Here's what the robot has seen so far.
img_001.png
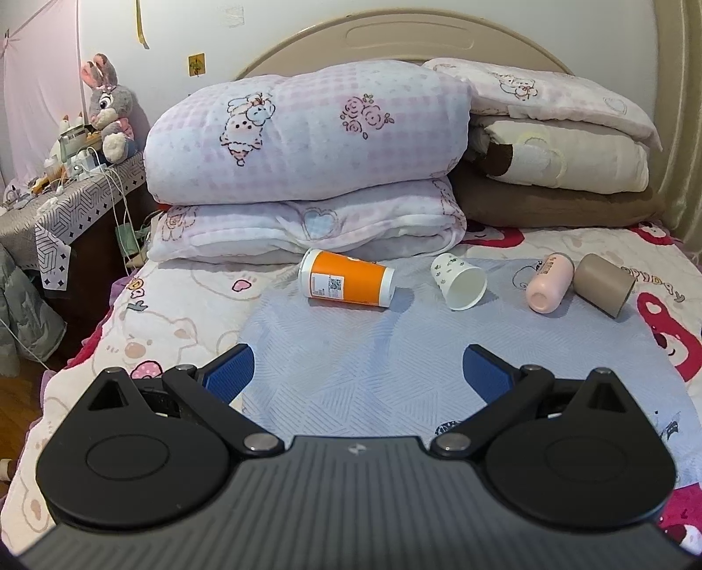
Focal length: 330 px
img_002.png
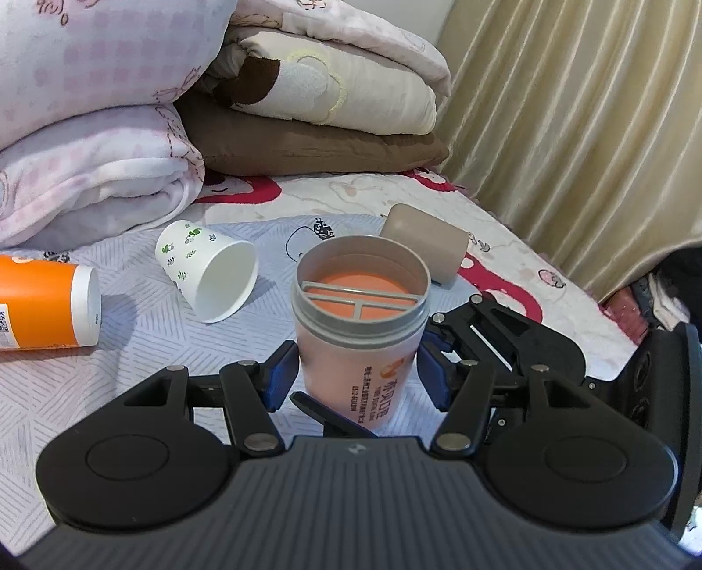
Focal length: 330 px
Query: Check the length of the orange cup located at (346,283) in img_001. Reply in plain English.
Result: Roughly 13.9 cm.
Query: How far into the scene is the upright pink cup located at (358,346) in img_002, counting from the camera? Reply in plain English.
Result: Close to 12.0 cm.
